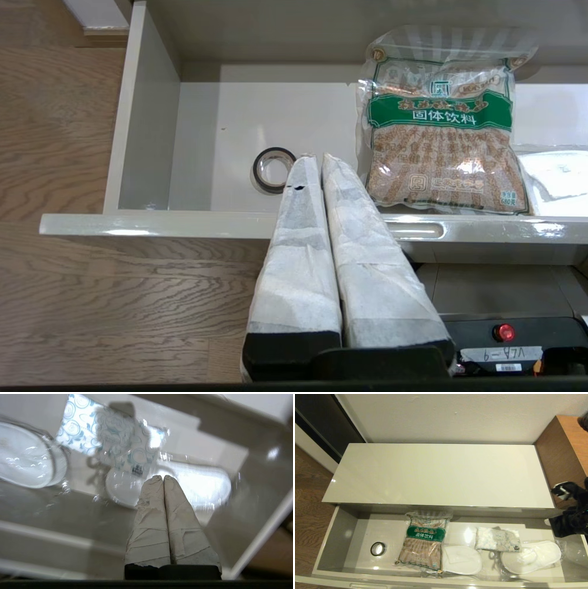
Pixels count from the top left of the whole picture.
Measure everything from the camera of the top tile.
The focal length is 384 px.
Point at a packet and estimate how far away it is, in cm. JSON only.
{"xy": [441, 140], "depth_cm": 50.6}
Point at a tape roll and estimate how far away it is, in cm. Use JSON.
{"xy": [274, 168], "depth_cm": 56.4}
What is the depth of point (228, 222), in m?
0.327
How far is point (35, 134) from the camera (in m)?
1.041
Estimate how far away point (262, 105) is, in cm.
59.9
